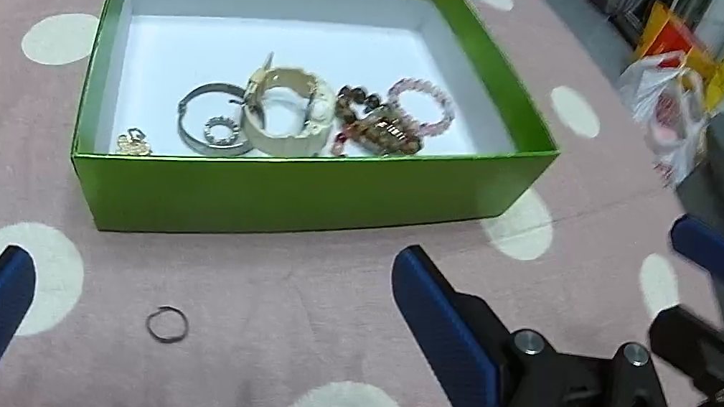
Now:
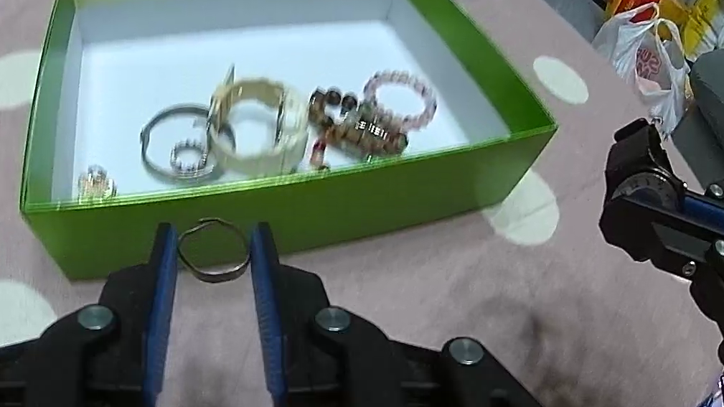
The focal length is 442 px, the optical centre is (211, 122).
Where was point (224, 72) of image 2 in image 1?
[263, 58]
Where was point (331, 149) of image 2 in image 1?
[351, 142]
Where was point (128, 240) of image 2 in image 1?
[161, 198]
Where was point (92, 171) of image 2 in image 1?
[131, 133]
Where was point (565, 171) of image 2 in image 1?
[563, 196]
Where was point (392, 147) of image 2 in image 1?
[406, 148]
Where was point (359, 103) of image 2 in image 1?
[382, 104]
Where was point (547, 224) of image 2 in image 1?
[539, 243]
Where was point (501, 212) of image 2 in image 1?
[498, 224]
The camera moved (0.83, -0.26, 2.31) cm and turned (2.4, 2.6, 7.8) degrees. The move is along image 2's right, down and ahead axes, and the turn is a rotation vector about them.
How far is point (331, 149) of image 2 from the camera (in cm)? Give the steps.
In image 1: (351, 142)
Lens distortion: small
Without the rotation = (351, 142) rotated by (-2.4, -2.6, -7.8) degrees = (332, 143)
Shift in y = 143 - 149 = -6 px, too small to triangulate
Estimated depth ≈ 27.3 cm
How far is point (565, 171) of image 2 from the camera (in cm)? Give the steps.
In image 1: (563, 196)
Lens distortion: too large to triangulate
Estimated depth ≈ 25.7 cm
